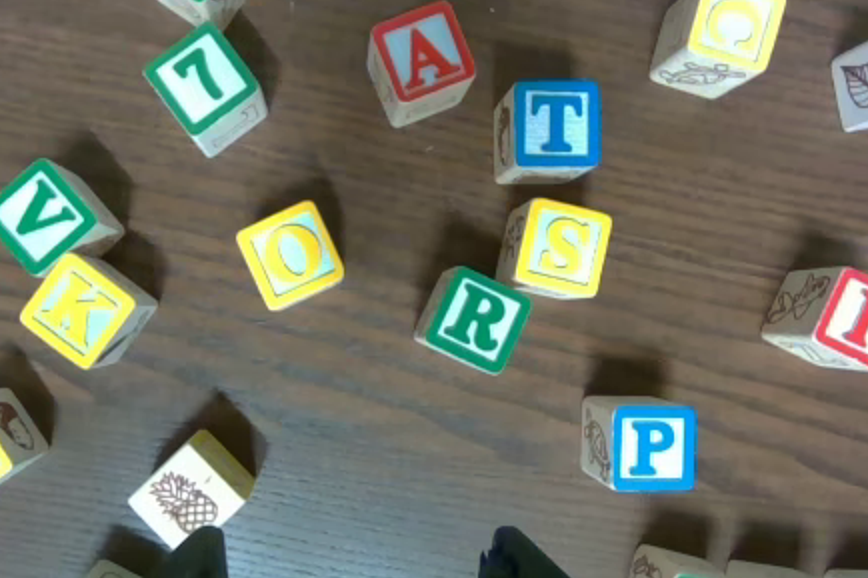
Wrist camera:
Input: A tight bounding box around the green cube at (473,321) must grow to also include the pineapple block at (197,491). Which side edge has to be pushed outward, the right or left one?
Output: Left
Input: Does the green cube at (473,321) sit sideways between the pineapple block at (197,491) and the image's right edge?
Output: Yes
